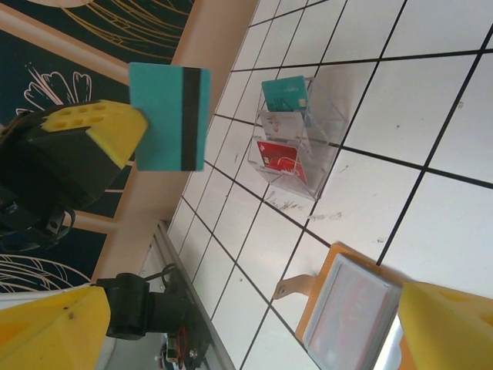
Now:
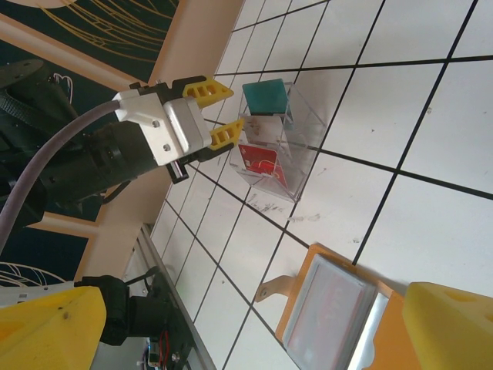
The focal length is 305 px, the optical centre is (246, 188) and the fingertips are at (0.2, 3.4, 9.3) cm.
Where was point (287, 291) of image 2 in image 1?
[308, 291]
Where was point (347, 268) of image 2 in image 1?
[371, 269]
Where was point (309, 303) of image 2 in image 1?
[331, 303]
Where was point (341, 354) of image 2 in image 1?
[366, 357]
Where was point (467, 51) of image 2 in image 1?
out of view
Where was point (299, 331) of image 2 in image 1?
[320, 331]
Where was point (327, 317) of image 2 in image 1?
[351, 319]
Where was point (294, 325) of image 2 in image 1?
[315, 326]
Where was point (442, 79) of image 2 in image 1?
[475, 72]
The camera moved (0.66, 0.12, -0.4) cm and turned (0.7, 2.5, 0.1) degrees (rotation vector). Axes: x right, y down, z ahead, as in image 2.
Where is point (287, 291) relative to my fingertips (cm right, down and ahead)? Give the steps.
Same point in image 1: (308, 291)
Lens distortion: small
Without the rotation = (308, 291) rotated by (-0.7, -2.5, -0.1) degrees = (295, 294)
Parallax in x = 295 − 287 = 8 px, too small to triangulate
Depth by eye ≈ 31.0 cm
Right of the camera = (x − centre x) × depth ÷ focal length = (287 − 246) × 31.0 ÷ 305 = 4.2 cm
Down from the camera = (y − centre y) × depth ÷ focal length = (291 − 188) × 31.0 ÷ 305 = 10.5 cm
From the fingertips = (right, down, depth) − fingertips = (4.2, 10.5, 31.0) − (0.2, 3.4, 9.3) = (4.0, 7.1, 21.7) cm
Between the fingers? no
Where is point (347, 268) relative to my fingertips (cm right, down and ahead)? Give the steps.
Same point in image 1: (371, 269)
Lens distortion: small
Without the rotation = (371, 269) rotated by (-0.7, -2.5, -0.1) degrees = (356, 271)
Parallax in x = 356 − 347 = 9 px, too small to triangulate
Depth by eye ≈ 26.7 cm
Right of the camera = (x − centre x) × depth ÷ focal length = (347 − 246) × 26.7 ÷ 305 = 8.8 cm
Down from the camera = (y − centre y) × depth ÷ focal length = (268 − 188) × 26.7 ÷ 305 = 7.0 cm
From the fingertips = (right, down, depth) − fingertips = (8.8, 7.0, 26.7) − (0.2, 3.4, 9.3) = (8.6, 3.6, 17.4) cm
Between the fingers? no
